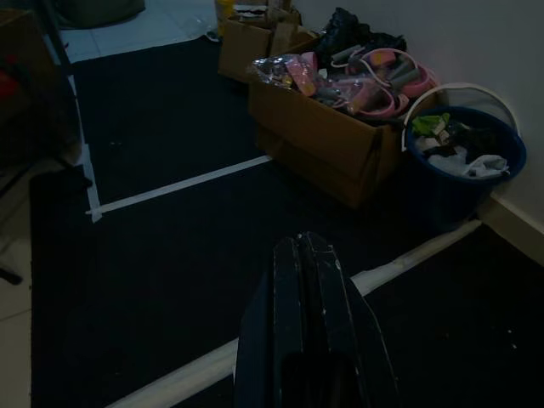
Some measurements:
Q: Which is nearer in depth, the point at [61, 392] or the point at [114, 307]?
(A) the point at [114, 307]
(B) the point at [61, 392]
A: (B) the point at [61, 392]
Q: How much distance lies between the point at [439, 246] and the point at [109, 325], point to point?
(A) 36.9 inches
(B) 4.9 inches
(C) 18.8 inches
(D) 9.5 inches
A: (A) 36.9 inches
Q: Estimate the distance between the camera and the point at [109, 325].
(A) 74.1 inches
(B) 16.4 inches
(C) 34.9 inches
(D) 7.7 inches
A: (C) 34.9 inches
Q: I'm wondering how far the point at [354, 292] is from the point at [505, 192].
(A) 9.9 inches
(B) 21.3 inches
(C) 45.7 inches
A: (C) 45.7 inches
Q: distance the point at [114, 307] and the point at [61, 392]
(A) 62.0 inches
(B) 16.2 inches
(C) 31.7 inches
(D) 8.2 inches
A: (D) 8.2 inches
